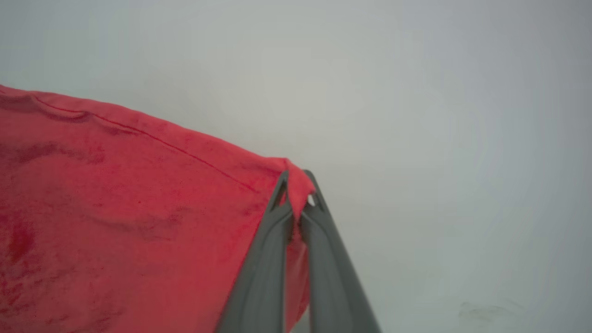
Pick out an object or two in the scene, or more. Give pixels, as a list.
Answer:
- garment (138,208)

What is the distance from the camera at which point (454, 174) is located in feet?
0.956

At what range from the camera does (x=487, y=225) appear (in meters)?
0.318

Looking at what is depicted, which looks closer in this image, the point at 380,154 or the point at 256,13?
the point at 256,13

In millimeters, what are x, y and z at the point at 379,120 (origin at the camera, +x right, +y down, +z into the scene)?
(101, -52, 271)

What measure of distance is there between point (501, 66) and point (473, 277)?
32.9 centimetres

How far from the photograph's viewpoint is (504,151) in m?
0.253

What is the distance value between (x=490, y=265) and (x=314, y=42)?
42.5 centimetres

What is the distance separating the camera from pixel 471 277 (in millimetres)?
362

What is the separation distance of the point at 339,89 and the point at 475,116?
0.510 ft

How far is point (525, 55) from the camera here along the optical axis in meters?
0.225

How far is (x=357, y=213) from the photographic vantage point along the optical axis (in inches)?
14.88

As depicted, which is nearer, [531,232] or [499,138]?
[499,138]

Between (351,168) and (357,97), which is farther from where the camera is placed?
(351,168)

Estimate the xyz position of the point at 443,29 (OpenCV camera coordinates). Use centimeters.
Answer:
(16.0, -14.4, 23.6)

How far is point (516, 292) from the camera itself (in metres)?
0.348

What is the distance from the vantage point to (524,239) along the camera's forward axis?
0.311 metres

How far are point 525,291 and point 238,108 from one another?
1.819 ft
